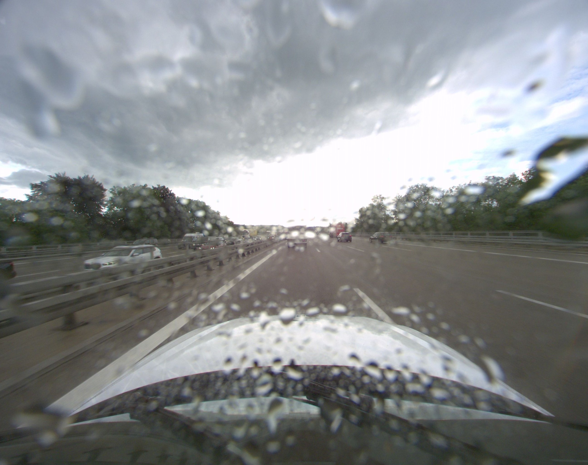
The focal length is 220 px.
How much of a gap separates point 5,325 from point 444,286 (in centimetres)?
810

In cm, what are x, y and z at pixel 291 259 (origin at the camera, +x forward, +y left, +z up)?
(1289, 38, -163)

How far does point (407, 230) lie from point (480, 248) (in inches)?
1072

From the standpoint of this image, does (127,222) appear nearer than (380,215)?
Yes

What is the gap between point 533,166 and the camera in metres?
24.6

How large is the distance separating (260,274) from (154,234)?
62830mm

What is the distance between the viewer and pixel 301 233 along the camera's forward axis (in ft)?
72.2

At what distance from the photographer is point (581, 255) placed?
12.1m

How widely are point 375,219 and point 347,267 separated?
70.6 metres

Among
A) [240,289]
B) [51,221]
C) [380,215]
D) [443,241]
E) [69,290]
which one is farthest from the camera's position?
[380,215]

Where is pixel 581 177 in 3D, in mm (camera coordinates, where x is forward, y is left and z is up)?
(23565, -30353, 5624)

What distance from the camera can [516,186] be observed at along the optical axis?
73.6ft

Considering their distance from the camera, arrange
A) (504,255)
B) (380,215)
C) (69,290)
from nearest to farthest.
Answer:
(69,290) < (504,255) < (380,215)

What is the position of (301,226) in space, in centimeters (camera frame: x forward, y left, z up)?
(2279, -33, 42)

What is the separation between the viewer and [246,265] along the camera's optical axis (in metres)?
10.7

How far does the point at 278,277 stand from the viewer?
7615 mm

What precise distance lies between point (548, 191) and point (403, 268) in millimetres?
21367

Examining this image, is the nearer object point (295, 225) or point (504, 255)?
point (504, 255)

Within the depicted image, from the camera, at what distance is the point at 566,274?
7338mm

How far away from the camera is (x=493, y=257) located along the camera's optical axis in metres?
12.1

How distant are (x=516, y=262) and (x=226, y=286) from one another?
41.8 ft

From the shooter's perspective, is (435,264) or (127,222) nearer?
(435,264)

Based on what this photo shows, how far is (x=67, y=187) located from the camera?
2116 inches
